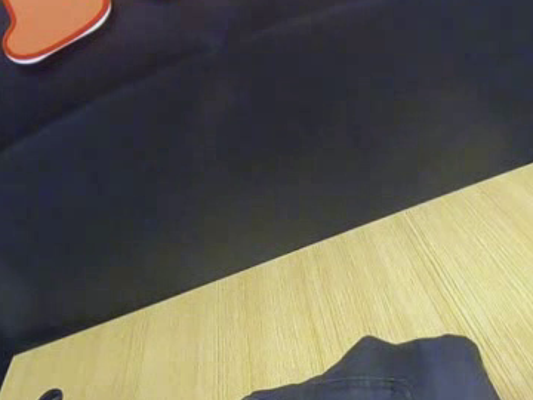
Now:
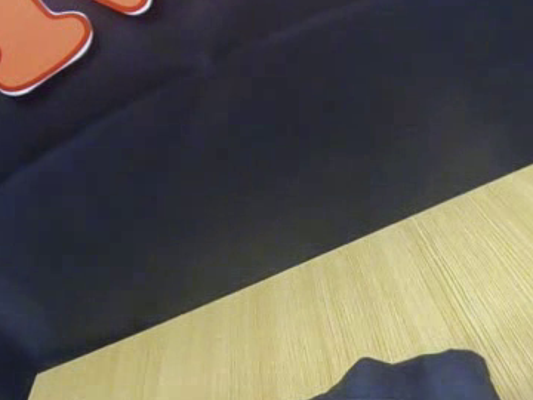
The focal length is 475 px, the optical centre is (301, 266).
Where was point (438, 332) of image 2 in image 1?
[431, 322]
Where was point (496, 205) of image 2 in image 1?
[487, 203]
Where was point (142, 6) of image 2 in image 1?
out of view
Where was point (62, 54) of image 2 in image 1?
[78, 25]
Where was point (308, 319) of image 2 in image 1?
[298, 306]
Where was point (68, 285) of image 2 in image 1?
[55, 264]
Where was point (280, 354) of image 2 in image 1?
[270, 341]
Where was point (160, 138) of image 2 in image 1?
[165, 117]
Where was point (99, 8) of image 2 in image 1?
out of view
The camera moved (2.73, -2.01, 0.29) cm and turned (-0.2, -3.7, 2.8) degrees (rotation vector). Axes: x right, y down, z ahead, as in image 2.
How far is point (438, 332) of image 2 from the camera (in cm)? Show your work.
In image 1: (431, 322)
Lens distortion: too large to triangulate
Estimated depth ≈ 45.4 cm
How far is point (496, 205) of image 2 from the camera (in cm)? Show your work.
In image 1: (487, 203)
Lens distortion: too large to triangulate
Estimated depth ≈ 54.7 cm
